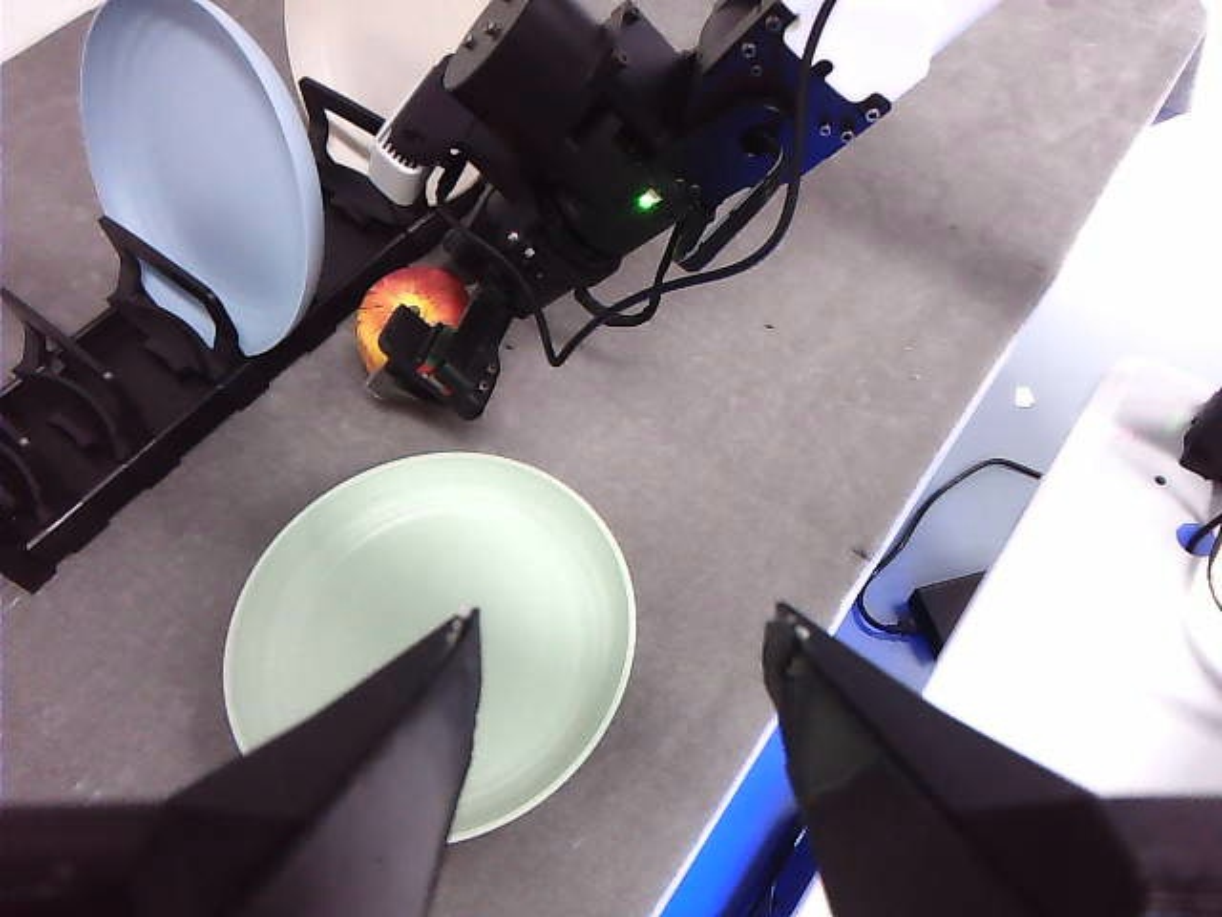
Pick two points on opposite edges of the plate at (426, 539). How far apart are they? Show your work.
Real span ≈ 19.9 cm
Edges: (264, 555), (616, 707)
Span in pixels = √((616 - 264)² + (707 - 555)²) = 383 px
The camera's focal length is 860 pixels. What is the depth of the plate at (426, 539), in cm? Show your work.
Distance = focal length · real span / span in pixels = 860 · 19.9 / 383 = 44.7 cm
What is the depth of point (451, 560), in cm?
47.1
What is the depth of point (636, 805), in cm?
40.9
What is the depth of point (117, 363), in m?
0.535
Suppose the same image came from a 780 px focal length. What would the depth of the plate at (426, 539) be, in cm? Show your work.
Distance = focal length · real span / span in pixels = 780 · 19.9 / 383 = 40.5 cm
